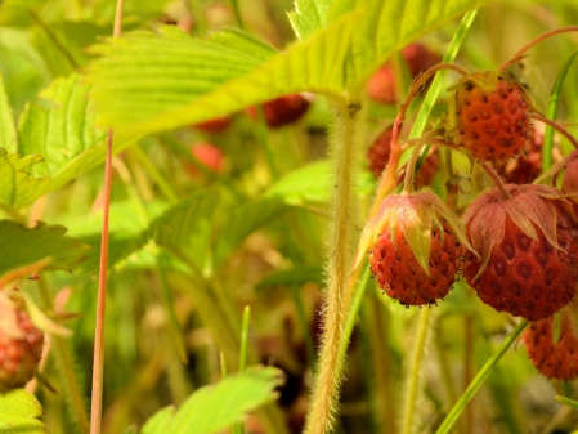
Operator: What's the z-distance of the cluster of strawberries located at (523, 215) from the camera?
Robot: 5.8 inches
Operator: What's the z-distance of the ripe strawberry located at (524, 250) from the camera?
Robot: 5.7 inches
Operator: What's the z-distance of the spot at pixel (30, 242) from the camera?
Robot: 6.4 inches
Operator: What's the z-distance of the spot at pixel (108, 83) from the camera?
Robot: 5.1 inches
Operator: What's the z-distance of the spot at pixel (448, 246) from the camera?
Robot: 5.7 inches
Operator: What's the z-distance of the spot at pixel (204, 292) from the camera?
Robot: 7.9 inches
